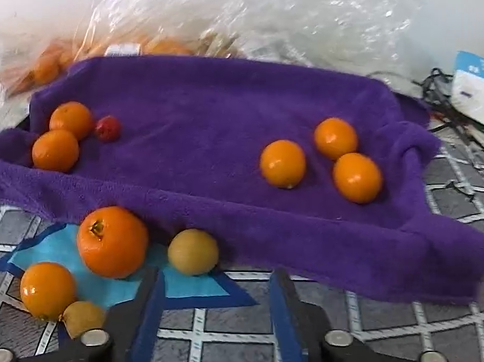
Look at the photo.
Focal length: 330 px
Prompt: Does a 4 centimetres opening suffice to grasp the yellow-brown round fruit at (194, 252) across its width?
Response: Yes.

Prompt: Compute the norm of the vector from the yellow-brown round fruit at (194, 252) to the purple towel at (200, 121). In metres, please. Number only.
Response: 0.150

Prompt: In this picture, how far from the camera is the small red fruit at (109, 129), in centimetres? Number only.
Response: 26.1

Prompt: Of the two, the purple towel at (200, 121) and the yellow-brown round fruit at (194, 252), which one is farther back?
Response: purple towel

